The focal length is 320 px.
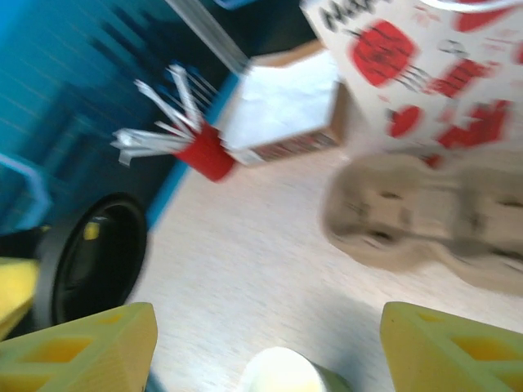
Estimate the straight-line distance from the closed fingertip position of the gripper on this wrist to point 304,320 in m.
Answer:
0.344

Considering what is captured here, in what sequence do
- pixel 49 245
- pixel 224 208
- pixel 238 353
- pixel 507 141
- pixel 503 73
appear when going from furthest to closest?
pixel 224 208, pixel 238 353, pixel 507 141, pixel 503 73, pixel 49 245

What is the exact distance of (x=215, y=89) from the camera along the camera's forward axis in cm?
86.3

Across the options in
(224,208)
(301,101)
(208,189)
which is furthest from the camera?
(208,189)

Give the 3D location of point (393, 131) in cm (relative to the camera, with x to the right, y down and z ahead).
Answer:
(13.7, -7.0, 33.3)

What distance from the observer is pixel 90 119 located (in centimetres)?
67.9

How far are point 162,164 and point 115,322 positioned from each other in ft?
2.526

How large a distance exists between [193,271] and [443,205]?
17.31 inches

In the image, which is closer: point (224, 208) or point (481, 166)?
point (481, 166)

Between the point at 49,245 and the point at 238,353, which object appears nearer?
the point at 49,245

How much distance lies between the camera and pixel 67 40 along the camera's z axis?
625 mm

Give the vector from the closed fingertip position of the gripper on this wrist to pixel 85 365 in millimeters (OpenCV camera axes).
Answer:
(-35, -3, -33)

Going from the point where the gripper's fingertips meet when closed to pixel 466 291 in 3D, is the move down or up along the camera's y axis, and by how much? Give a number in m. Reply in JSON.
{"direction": "down", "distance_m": 0.058}

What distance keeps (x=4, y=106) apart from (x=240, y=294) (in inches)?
21.72

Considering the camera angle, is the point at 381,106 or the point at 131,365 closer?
the point at 131,365

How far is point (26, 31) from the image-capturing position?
58.2cm

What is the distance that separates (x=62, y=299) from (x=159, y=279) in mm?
513

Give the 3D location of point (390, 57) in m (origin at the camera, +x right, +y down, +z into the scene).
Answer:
(0.109, -0.121, 0.271)

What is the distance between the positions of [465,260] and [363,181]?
134 mm

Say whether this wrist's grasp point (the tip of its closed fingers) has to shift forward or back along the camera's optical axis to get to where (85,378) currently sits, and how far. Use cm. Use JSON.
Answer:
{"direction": "back", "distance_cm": 3.4}

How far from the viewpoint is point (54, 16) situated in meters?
0.604

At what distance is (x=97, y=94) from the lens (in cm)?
67.7

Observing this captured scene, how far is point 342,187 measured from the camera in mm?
347

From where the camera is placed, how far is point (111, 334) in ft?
0.231

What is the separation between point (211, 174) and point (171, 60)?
1.089 feet

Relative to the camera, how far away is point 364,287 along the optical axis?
384mm

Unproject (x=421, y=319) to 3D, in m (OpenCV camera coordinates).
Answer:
(0.038, 0.029, 0.077)
